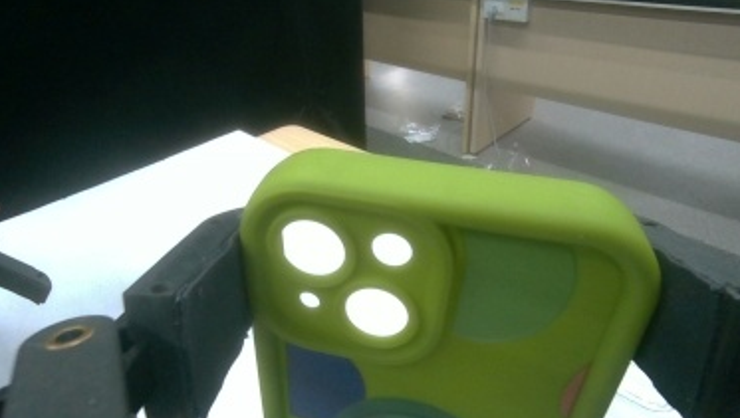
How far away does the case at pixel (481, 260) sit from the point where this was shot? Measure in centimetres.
Maybe 7.8 centimetres.
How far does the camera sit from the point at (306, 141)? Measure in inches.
Roughly 26.2 inches from the viewpoint.
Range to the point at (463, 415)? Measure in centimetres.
The camera is 9.2 centimetres from the point at (463, 415).
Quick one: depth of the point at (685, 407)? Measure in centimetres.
Roughly 7.1 centimetres.
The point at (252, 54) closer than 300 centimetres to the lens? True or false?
True.
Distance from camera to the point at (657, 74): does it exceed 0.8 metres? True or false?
True.
